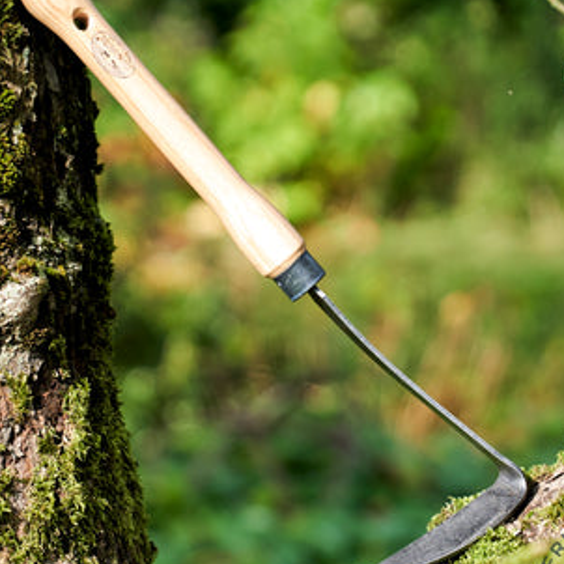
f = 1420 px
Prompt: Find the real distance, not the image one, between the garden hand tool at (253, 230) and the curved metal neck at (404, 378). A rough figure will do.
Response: approx 120 mm

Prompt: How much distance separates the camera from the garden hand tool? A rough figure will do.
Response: That's 780 mm.

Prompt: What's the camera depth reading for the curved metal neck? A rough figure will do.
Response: The depth is 798 mm.

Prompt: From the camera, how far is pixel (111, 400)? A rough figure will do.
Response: It's about 836 mm away.

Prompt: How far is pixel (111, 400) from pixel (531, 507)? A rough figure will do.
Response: Somewhere around 248 mm.

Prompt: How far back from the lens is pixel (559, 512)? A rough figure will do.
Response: Close to 766 mm.

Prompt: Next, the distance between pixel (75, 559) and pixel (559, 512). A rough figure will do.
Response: Straight line: 263 mm.

